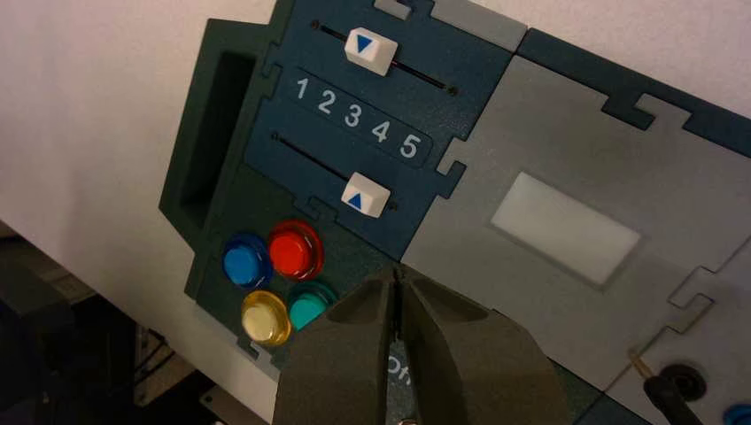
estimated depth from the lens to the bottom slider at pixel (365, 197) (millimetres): 163
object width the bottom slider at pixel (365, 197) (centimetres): 2.0
